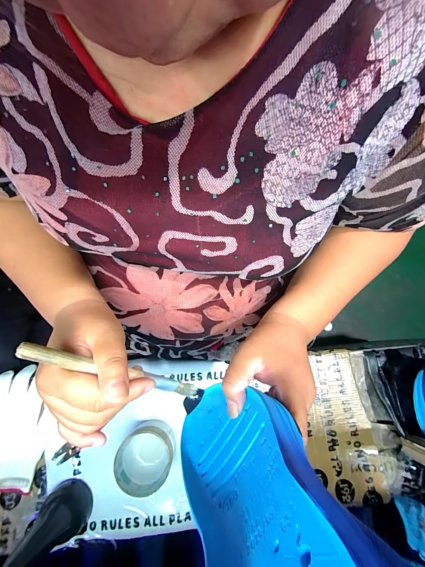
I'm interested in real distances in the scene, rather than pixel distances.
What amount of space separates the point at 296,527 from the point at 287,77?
221 millimetres

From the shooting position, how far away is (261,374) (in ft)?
0.677

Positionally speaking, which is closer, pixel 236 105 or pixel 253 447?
pixel 236 105

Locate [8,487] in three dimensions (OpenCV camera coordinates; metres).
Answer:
(-0.317, 0.316, 0.352)

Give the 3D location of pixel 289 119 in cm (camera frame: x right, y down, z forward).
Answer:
(4.3, -9.3, 12.9)

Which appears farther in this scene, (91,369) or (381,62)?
(91,369)

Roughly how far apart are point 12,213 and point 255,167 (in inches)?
10.55

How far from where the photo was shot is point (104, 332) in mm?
187

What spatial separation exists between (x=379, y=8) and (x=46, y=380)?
0.279 meters

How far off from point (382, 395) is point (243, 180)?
46.8cm

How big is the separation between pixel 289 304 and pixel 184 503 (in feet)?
1.205

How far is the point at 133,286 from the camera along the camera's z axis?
0.262 meters

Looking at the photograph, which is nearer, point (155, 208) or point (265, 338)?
point (155, 208)

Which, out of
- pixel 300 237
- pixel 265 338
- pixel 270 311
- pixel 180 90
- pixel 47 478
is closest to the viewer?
pixel 180 90

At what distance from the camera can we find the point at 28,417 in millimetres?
387

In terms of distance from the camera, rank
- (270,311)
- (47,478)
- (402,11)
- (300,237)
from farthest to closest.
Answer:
(47,478) → (270,311) → (300,237) → (402,11)

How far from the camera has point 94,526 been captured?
351 mm

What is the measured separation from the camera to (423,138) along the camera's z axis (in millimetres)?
158

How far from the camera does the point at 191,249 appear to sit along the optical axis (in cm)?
19.4

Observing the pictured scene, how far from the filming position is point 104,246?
21.3cm

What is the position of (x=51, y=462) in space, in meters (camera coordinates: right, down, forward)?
(-0.263, 0.291, 0.370)

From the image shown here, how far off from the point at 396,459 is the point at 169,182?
0.555 meters

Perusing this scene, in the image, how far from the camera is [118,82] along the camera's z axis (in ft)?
0.495
